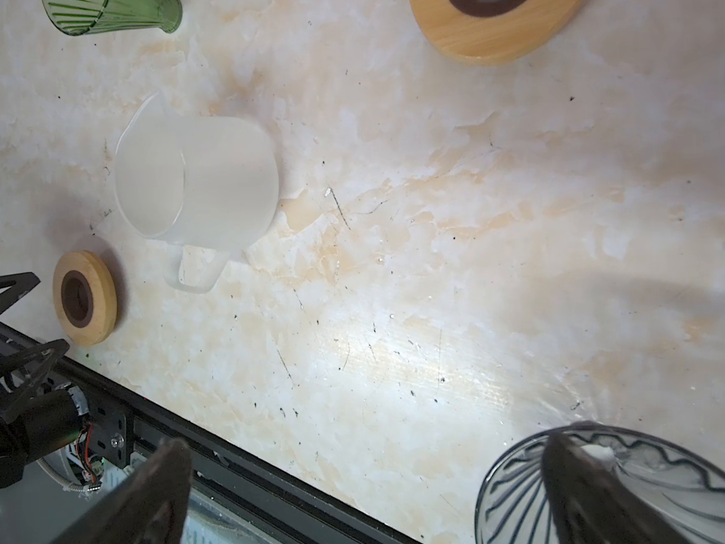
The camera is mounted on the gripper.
Wedging a spacer between the frosted white cup and the round wooden collar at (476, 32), should it be placed just left or right of the round wooden collar in the image?

Left.

Nudge the frosted white cup a little leftward in the picture: are the round wooden collar and the frosted white cup then closer together or further apart?

Further apart.

